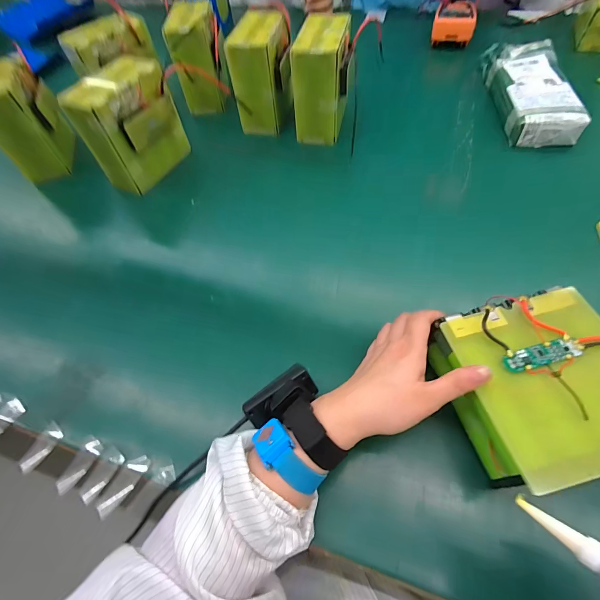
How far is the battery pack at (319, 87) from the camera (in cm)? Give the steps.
Endpoints: (319, 14), (319, 145)
Physical size ≈ 22.8 cm
Apparent size = 145 - 14 = 131 px
Focal length ≈ 330 px
Distance from the camera = focal length · physical size / apparent size = 330 · 22.8 / 131 = 57.4 cm
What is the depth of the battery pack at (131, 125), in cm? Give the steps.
Endpoints: (99, 70), (168, 174)
Physical size ≈ 20.4 cm
Apparent size = √((168 - 99)² + (174 - 70)²) = 125 px
Distance from the camera = focal length · physical size / apparent size = 330 · 20.4 / 125 = 53.9 cm
